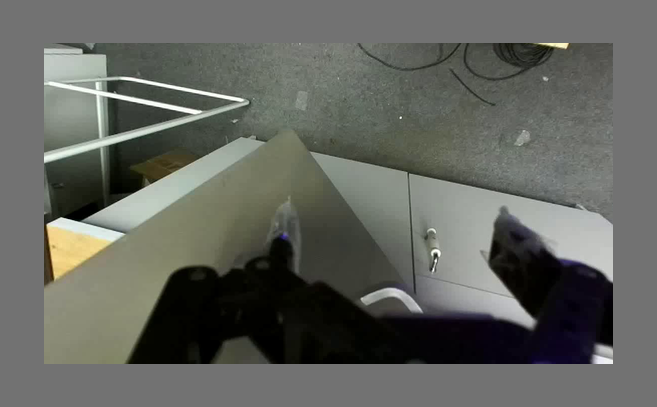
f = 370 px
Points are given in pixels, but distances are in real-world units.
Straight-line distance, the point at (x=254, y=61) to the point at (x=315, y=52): 0.28 m.
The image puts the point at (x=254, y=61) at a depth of 1.60 m.
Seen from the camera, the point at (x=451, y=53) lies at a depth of 1.46 m.
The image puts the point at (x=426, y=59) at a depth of 1.49 m.
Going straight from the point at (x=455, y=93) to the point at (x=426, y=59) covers 0.18 m.
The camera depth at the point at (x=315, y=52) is 1.55 m.
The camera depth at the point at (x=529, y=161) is 1.55 m.
